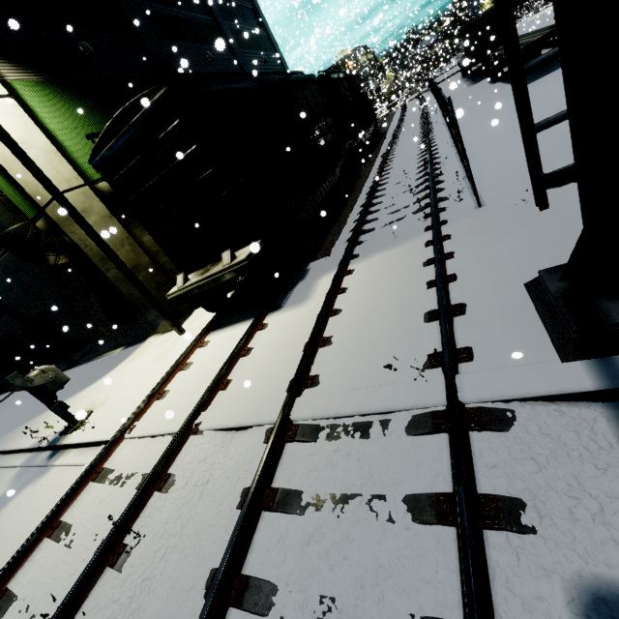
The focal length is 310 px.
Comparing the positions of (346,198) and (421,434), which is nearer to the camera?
(421,434)

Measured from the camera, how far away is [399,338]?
425 cm

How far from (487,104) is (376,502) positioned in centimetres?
1893

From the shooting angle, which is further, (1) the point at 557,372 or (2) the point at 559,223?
(2) the point at 559,223

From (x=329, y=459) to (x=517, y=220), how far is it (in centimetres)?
484

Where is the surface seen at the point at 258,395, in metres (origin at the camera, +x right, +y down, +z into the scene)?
(-0.81, 1.36, 4.92)

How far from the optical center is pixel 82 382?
1131cm

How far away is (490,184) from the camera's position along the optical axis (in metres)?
7.21

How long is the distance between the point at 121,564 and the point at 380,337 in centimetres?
429

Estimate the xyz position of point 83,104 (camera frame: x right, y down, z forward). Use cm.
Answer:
(-727, -659, 997)

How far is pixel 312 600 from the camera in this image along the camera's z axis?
96.0 inches

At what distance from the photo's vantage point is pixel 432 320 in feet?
13.8

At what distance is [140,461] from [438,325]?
17.4 ft

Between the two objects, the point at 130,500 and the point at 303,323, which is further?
the point at 303,323

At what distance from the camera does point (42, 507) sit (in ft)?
20.2

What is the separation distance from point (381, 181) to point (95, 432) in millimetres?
12504

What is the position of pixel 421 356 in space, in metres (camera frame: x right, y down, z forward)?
(1.37, 0.58, 3.80)

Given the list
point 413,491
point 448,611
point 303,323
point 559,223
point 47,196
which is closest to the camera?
point 448,611

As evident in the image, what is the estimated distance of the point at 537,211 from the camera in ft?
16.6

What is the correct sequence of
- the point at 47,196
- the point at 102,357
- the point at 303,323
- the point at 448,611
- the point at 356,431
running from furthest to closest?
1. the point at 102,357
2. the point at 47,196
3. the point at 303,323
4. the point at 356,431
5. the point at 448,611

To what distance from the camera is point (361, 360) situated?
4312 mm

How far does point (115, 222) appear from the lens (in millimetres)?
9602

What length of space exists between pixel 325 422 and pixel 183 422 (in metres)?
2.94
